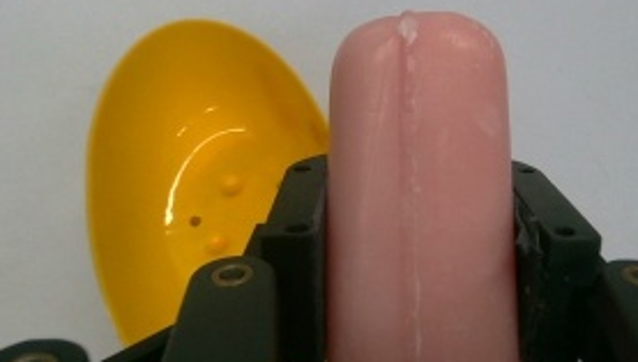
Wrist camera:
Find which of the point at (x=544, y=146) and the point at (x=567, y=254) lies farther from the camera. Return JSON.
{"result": "point at (x=544, y=146)"}
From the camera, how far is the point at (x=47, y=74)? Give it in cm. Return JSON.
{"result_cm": 23.1}
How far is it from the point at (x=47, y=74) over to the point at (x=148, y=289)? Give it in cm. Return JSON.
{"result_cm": 12.9}
